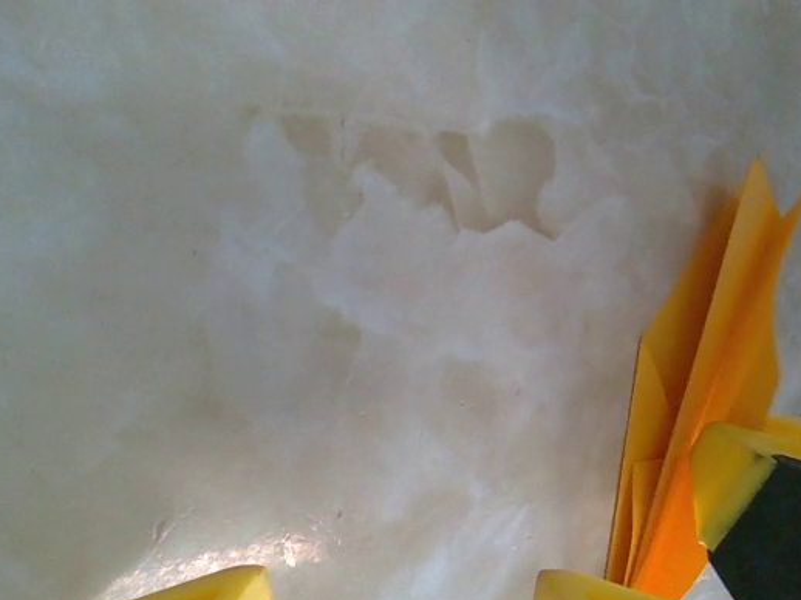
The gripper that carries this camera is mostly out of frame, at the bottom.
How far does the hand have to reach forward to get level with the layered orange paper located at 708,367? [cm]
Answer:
12.1cm or so.
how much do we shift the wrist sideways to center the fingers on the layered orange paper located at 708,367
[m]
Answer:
Just about 0.106m to the right.
